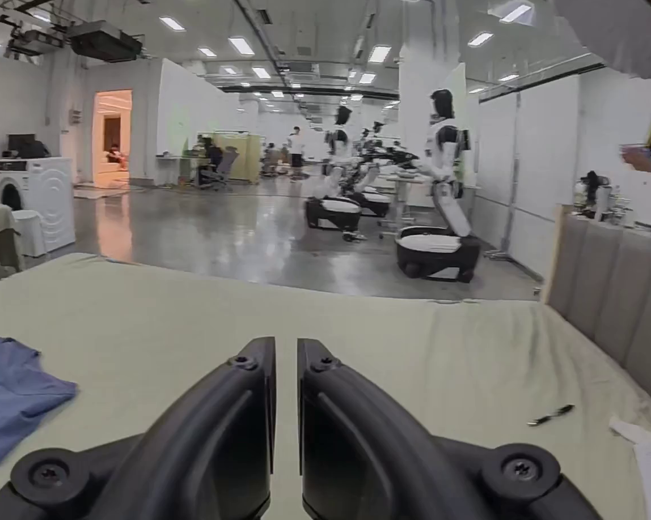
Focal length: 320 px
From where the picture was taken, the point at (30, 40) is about 347.4 centimeters away.
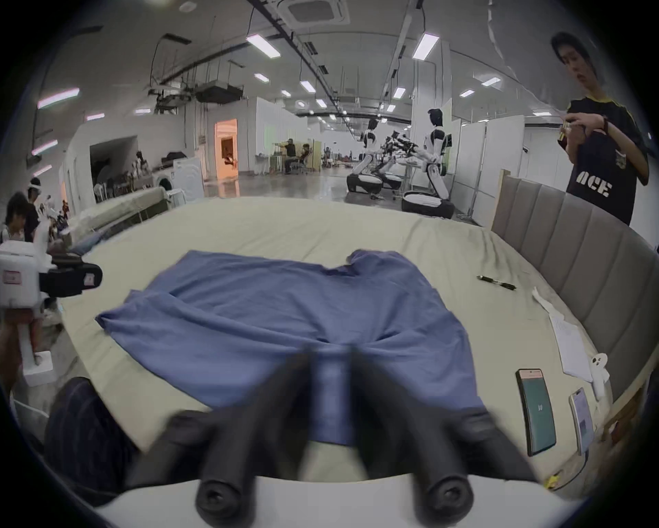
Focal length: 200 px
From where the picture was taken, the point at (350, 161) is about 678.6 centimeters away.
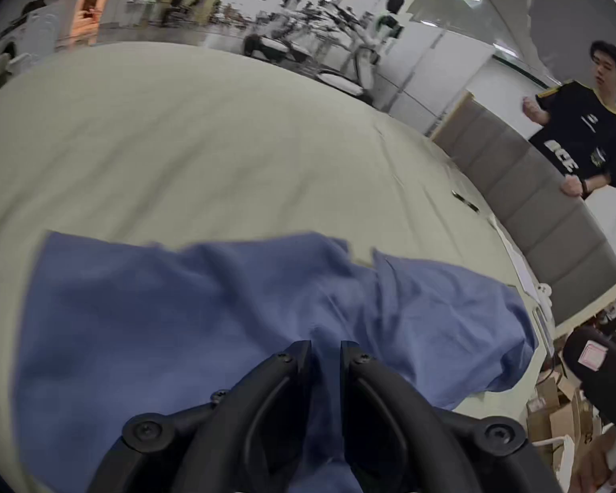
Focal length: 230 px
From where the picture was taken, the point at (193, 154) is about 20.5 centimeters away.
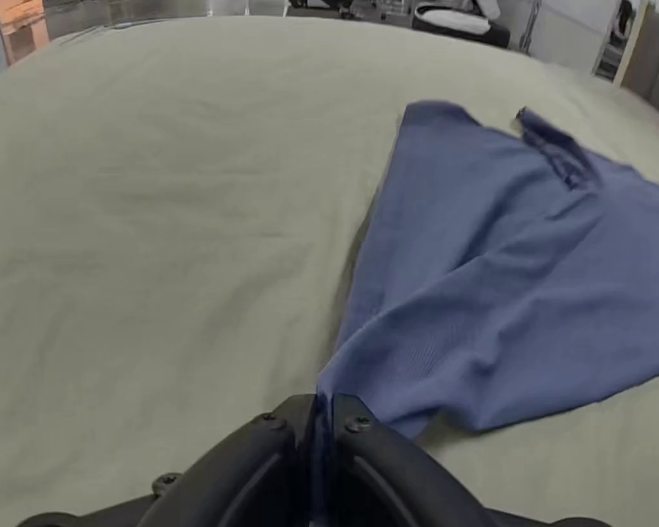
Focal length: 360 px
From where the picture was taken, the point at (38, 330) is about 18.6 centimeters away.
